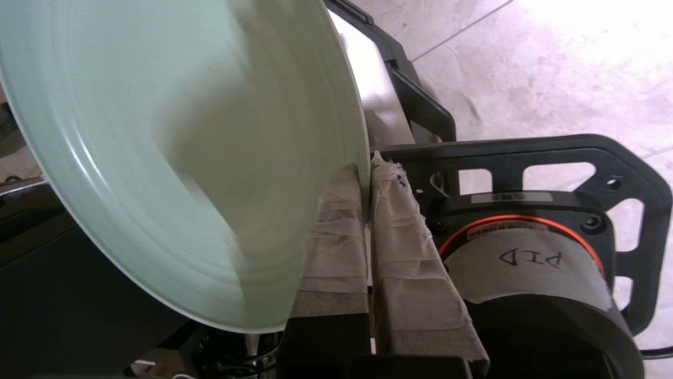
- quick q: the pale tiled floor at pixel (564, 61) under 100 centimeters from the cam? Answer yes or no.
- yes
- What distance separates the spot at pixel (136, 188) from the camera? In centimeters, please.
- 21.0 centimeters
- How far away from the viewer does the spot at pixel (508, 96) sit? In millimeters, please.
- 605 millimeters
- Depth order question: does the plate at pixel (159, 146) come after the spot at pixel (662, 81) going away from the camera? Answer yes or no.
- no
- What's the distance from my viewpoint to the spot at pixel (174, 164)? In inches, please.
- 8.2 inches
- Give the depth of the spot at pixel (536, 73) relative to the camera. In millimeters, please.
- 578 millimeters
